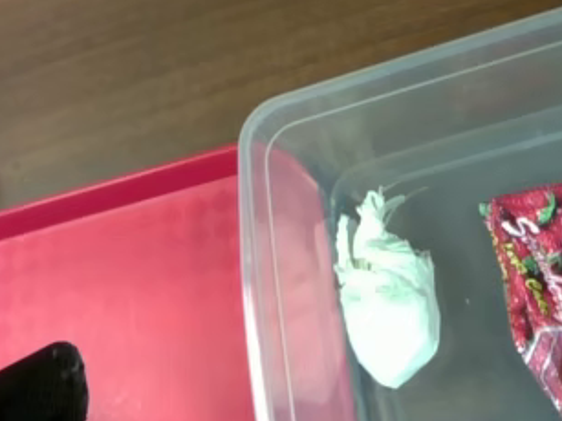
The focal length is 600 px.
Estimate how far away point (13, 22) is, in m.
0.461
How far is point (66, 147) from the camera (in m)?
0.399
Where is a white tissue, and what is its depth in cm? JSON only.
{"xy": [385, 269], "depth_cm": 27.5}
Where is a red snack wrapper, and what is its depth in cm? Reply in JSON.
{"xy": [548, 222], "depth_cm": 28.2}
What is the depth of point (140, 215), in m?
0.358
